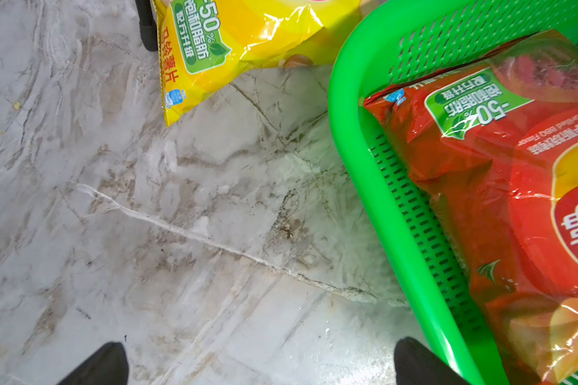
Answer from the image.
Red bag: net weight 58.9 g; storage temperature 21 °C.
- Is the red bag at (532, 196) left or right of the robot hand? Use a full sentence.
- Relative to my fingers, the red bag at (532, 196) is on my right.
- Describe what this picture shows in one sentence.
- A red snack bag sits in a green plastic basket on a marble-patterned surface, with a yellow snack bag lying outside the basket and two dark gripper tips at the bottom edge.
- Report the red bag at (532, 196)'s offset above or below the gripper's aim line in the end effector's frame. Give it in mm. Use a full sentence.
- To bring the jaws onto the red bag at (532, 196) vertically in the wrist view, the gripper should travel 18mm up.
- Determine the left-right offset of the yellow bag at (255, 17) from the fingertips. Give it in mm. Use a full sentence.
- Measured sideways from the fingers, the position of the yellow bag at (255, 17) is 3mm to the left.
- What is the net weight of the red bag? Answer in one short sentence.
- The red bag's net weight is 58.9 g.
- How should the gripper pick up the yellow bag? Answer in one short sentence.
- Pinch it gently so the packet doesn't burst and its contents aren't crushed.
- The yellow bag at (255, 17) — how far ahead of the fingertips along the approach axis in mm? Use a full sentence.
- The approach-axis offset between the TCP and the yellow bag at (255, 17) is 164mm.
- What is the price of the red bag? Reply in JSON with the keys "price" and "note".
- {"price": null, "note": "The price can't be told from the photo."}
